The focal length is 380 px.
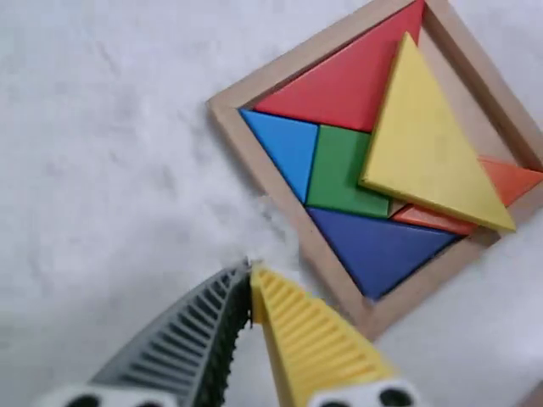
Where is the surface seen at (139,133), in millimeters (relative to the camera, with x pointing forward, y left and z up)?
(168, 58, 31)

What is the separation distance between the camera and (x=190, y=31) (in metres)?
0.176

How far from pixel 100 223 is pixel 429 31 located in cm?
17.5

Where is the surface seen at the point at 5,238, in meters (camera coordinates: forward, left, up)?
(0.157, 0.109, -0.014)

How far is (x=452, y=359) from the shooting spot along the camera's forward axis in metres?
0.169

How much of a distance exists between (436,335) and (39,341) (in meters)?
0.166

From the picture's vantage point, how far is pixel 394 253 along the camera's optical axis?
165mm

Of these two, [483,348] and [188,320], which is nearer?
[188,320]

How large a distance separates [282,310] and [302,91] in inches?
4.04

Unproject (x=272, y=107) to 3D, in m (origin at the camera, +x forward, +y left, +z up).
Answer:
(0.167, -0.001, 0.043)

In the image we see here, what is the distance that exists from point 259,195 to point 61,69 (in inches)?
4.05

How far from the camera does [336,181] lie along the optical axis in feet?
0.537

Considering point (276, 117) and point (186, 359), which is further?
point (276, 117)

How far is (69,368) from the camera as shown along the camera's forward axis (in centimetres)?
15.3

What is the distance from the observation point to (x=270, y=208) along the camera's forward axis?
0.169m

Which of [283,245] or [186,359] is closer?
[186,359]

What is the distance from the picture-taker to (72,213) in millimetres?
161

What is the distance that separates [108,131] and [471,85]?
168 mm

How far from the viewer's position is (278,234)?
168 millimetres

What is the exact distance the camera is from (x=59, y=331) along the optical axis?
0.506 ft
